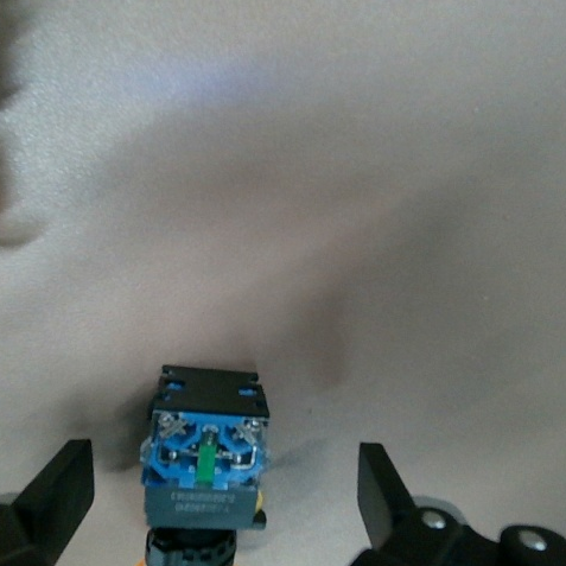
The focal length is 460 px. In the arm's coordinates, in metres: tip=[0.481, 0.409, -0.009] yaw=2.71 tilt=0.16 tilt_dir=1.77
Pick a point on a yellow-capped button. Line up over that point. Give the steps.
Yellow-capped button: at (204, 457)
Going straight down, the gripper lands at: (230, 452)
Offset right in the image ≈ -0.008 m
Offset up in the image ≈ 0.019 m
Image right, in the arm's axes = (cos(yaw), sin(yaw)) = (cos(2.71), sin(2.71)) = (-0.908, 0.418)
Image up, in the arm's axes = (-sin(yaw), cos(yaw)) = (-0.418, -0.908)
Move = offset right × image right + offset up × image up = -0.008 × (-0.908, 0.418) + 0.019 × (-0.418, -0.908) = (-0.001, -0.021) m
Target = tip + move = (0.481, 0.409) + (-0.001, -0.021) = (0.480, 0.388) m
Length of the move = √((-0.001)² + (-0.021)²) = 0.021 m
Already lined up (within 0.02 m)? 0.021 ≥ 0.02, so no
